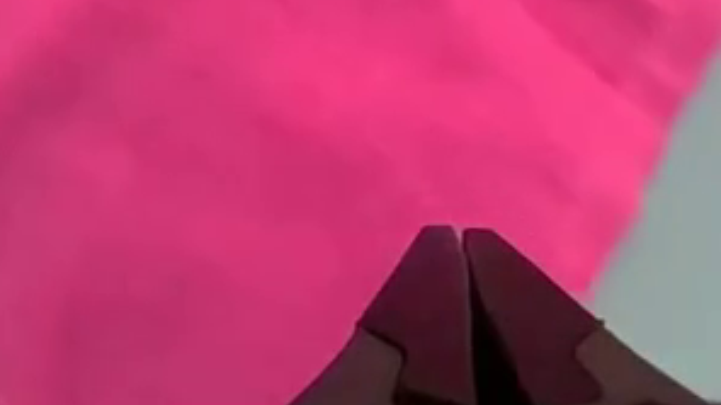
In terms of distance to the camera, which is greater: the spot at x=646, y=391 or the spot at x=663, y=246?
(1) the spot at x=646, y=391
(2) the spot at x=663, y=246
(2) the spot at x=663, y=246
In terms of distance to the camera, which is greater: the spot at x=693, y=350 or the spot at x=338, y=364?
(1) the spot at x=338, y=364
(2) the spot at x=693, y=350
(2) the spot at x=693, y=350
In terms of distance to the camera, which is greater: the spot at x=697, y=246 or the spot at x=540, y=401?
(1) the spot at x=540, y=401
(2) the spot at x=697, y=246
(2) the spot at x=697, y=246
I'd like the distance from the camera to the spot at x=523, y=369.
(1) 6.8 cm
(2) 21.6 cm
(3) 38.3 cm
(4) 12.1 cm
(1) 6.8 cm
What is the distance between the spot at x=338, y=364 and the spot at x=540, y=401, measured point to point? I need it in cm.
1.7 cm
